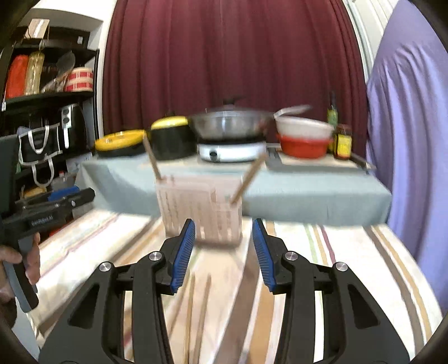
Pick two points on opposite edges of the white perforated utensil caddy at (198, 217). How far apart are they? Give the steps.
Real size ≈ 14.3 cm
Opposite edges: (198, 176), (198, 240)
Apparent size = 240 - 176 = 64 px
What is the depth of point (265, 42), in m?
0.72
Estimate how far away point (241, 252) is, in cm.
33.9
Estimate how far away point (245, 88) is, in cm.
85.2
